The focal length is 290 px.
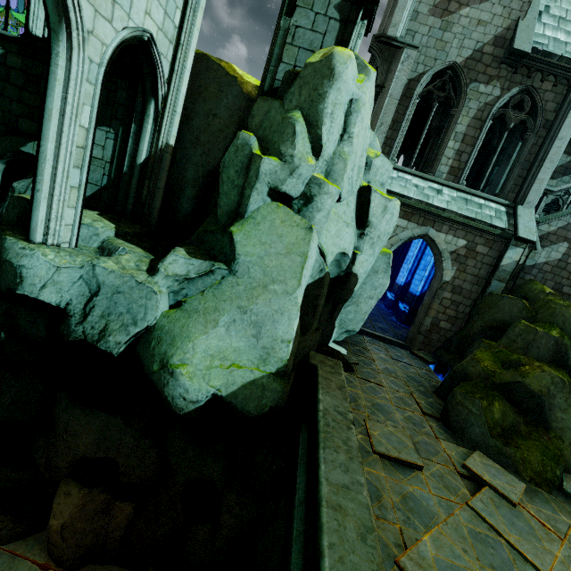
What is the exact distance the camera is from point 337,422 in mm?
5301

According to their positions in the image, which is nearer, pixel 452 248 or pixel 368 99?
pixel 368 99

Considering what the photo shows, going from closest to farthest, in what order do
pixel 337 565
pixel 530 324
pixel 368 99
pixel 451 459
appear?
pixel 337 565
pixel 451 459
pixel 368 99
pixel 530 324

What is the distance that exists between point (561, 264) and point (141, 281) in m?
17.6

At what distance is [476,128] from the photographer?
39.6 ft

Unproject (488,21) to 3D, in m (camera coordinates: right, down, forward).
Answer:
(8.03, -10.42, 11.29)

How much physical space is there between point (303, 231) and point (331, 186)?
3.95ft

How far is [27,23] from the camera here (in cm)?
802

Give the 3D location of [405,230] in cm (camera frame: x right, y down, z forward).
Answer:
(523, -239, 1245)

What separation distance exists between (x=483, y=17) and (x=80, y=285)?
1697 centimetres

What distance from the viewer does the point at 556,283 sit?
13.6 metres

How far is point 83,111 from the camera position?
577 centimetres

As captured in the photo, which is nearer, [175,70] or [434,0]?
[175,70]

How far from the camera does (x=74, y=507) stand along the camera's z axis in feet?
24.1

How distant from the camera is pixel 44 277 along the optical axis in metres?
5.80

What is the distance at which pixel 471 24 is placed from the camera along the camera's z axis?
37.3 feet

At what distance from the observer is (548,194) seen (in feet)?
41.7

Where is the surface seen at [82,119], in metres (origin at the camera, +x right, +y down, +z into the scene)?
(-4.13, -3.37, 5.81)

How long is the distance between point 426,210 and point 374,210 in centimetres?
505

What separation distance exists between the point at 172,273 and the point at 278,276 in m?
2.33

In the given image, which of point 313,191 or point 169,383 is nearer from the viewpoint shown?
point 169,383

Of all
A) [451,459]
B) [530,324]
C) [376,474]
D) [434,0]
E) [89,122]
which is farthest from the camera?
[434,0]

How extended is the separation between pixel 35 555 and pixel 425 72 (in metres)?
21.5
